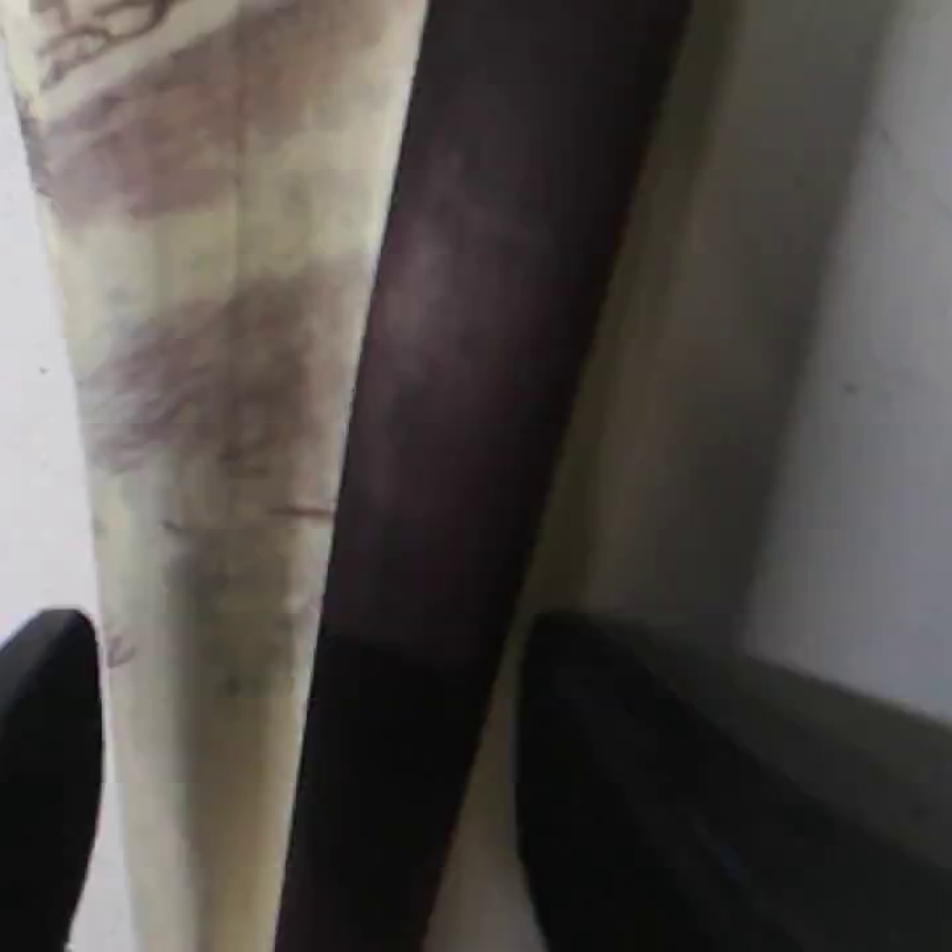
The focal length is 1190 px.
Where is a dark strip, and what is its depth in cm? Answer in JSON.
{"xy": [540, 81], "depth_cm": 8.8}
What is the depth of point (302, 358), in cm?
11.5
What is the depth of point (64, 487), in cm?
19.1
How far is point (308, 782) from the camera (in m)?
0.115
